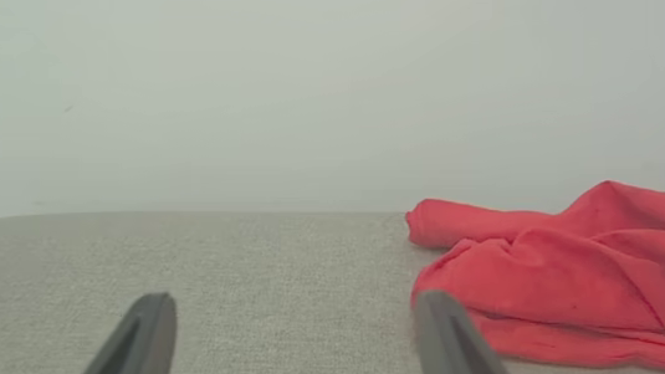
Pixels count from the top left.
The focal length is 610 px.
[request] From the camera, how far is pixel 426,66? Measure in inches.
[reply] ~24.0 in
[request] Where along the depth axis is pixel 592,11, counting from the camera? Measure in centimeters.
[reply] ~58.0 cm
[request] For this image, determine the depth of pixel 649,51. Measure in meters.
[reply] ~0.589 m
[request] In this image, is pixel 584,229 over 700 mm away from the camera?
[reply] No
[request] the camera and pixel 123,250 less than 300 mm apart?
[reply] No
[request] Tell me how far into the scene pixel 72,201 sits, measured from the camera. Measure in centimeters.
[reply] ~70.2 cm
